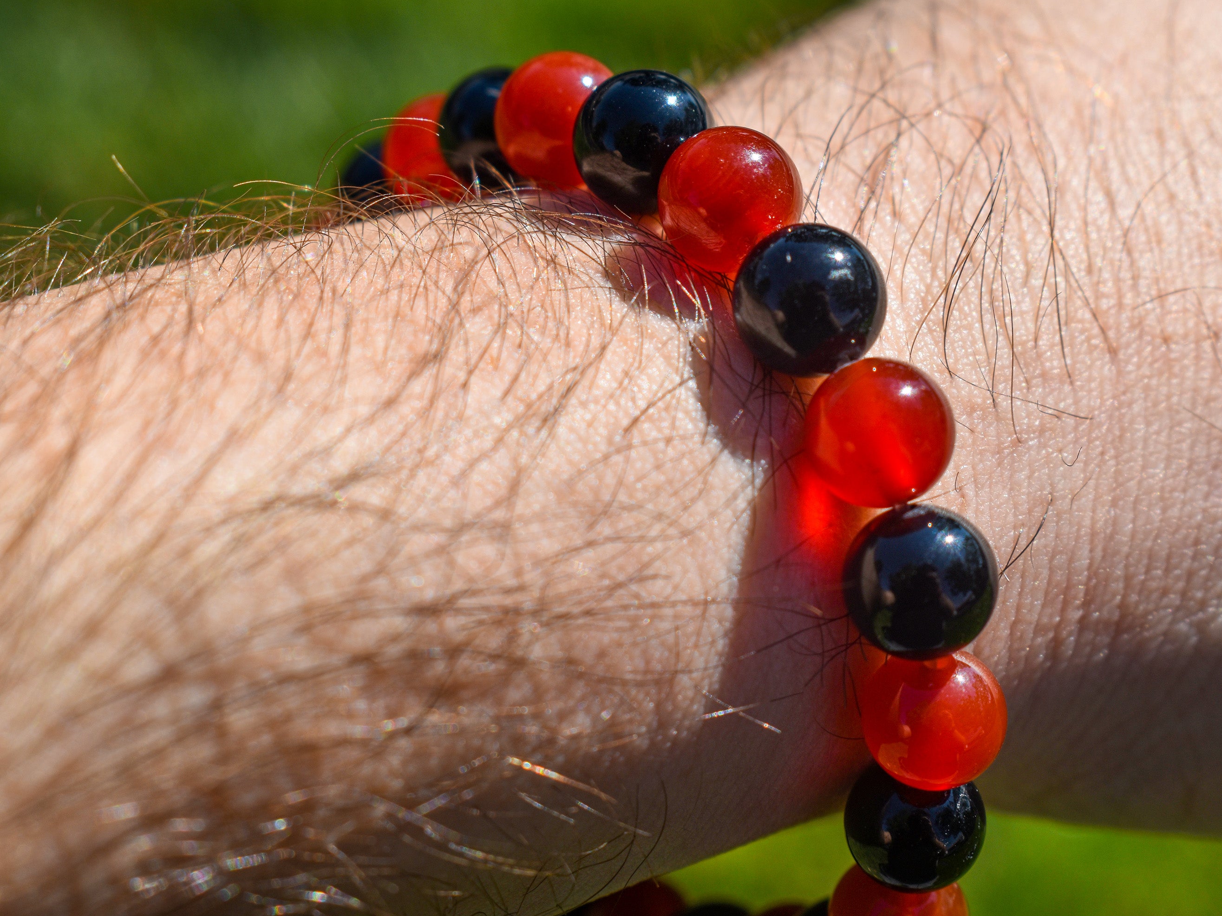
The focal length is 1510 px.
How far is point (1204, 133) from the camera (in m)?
0.150
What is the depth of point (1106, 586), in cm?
13.8
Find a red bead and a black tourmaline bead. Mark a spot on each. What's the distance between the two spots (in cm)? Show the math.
Red bead: pixel (878, 433), depth: about 11.7 cm
Black tourmaline bead: pixel (920, 582), depth: about 11.7 cm
Offset in the image plane: about 1.2 cm
Depth offset = 11.7 - 11.7 = 0.0 cm
Straight-line distance = sqrt(offset in the image plane^2 + depth offset^2) = sqrt(1.2^2 + 0.0^2) = 1.2 cm
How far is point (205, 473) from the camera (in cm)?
11.3
